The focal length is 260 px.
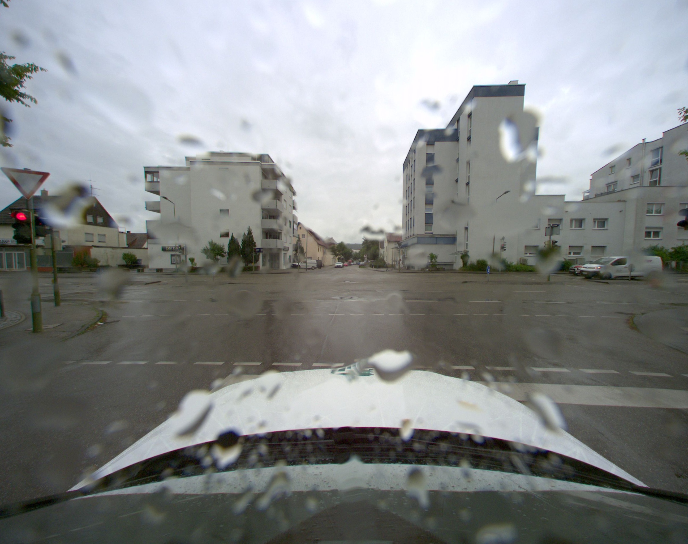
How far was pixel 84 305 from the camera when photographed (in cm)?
1168

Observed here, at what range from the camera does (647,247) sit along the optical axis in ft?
98.0

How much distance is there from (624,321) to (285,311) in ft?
35.9

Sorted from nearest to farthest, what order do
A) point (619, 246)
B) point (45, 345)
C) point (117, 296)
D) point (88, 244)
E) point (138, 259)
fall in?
point (45, 345)
point (117, 296)
point (619, 246)
point (88, 244)
point (138, 259)

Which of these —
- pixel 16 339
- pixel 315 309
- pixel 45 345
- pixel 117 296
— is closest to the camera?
pixel 45 345

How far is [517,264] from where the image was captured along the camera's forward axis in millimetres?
29005

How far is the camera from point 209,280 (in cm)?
2326

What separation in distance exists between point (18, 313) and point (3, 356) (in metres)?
7.27

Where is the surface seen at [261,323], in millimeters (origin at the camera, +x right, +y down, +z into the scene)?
(-2585, 1549, 7601)

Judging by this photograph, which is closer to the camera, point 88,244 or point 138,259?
point 88,244

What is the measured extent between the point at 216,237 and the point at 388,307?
32474 millimetres

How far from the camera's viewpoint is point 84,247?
112 feet

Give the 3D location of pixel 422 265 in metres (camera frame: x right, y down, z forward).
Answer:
(10.70, -0.68, 37.34)

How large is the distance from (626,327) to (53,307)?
20.6 m

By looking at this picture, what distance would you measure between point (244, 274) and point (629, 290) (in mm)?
32244

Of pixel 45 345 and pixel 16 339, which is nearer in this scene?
pixel 45 345

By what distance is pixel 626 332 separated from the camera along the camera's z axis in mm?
6491

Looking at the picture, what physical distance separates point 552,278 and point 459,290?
40.2 feet

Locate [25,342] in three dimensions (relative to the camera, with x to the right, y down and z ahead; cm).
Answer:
(-744, 163, 593)

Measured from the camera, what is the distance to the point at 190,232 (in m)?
37.8

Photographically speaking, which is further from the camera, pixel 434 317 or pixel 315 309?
pixel 315 309

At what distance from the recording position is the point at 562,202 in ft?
102

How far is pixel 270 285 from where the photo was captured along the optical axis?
63.3ft
